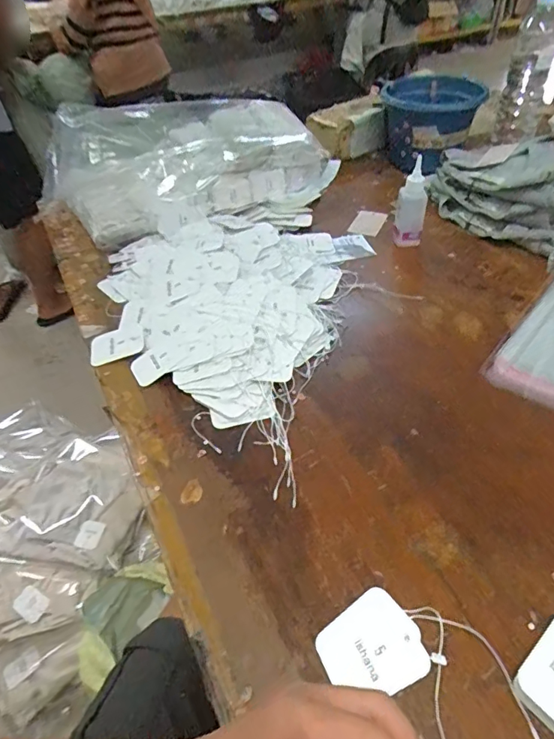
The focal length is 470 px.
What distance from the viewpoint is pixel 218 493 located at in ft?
1.47

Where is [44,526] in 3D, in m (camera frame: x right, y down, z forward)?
(-0.520, 0.350, 1.059)

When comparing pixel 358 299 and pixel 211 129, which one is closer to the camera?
pixel 358 299

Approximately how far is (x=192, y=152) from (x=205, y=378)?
0.49 m

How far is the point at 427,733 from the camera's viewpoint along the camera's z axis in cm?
31.3

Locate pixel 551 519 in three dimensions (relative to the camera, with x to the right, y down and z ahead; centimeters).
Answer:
(23.9, 13.0, 41.3)

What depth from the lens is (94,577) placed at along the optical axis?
3.299 feet

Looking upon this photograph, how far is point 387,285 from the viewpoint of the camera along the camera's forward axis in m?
0.68

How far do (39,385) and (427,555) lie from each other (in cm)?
156.5

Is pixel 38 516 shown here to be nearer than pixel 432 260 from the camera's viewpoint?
No

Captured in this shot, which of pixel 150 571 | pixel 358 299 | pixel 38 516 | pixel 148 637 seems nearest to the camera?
pixel 148 637

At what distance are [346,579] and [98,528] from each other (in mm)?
830

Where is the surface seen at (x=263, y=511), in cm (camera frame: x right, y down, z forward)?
(-1.2, 13.0, 43.5)

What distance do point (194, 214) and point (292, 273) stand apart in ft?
0.71

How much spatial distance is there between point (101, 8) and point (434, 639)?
1953mm

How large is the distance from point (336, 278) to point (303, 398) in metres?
0.23

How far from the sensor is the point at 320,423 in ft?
1.66

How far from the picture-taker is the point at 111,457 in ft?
3.98

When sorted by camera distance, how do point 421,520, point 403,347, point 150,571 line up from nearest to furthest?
point 421,520, point 403,347, point 150,571

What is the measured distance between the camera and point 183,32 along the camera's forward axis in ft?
6.70

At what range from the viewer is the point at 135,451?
487mm

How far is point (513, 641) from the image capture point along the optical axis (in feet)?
1.14
